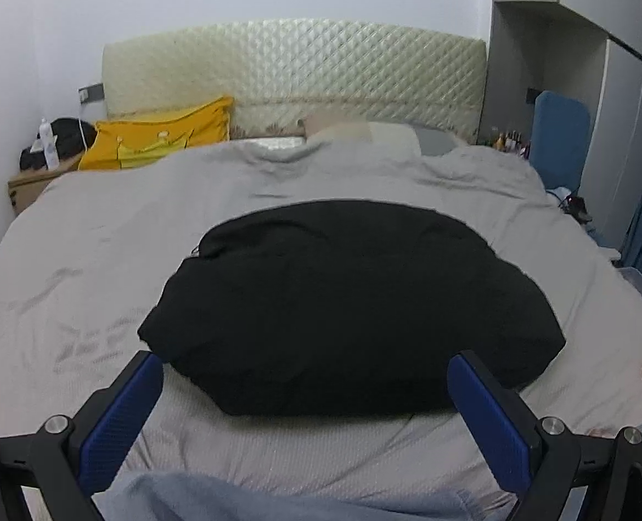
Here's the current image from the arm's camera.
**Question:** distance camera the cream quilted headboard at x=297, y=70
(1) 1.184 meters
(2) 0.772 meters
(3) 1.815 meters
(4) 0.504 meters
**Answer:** (1)

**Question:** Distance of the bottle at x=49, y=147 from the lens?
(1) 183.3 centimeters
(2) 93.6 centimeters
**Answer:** (2)

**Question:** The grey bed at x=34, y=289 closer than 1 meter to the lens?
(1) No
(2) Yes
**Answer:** (2)

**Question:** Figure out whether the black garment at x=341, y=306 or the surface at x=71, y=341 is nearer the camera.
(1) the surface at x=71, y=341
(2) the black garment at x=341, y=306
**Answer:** (2)

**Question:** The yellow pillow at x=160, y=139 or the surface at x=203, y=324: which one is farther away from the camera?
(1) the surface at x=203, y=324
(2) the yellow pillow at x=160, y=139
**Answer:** (2)

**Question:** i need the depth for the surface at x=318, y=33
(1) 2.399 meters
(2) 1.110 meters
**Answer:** (2)

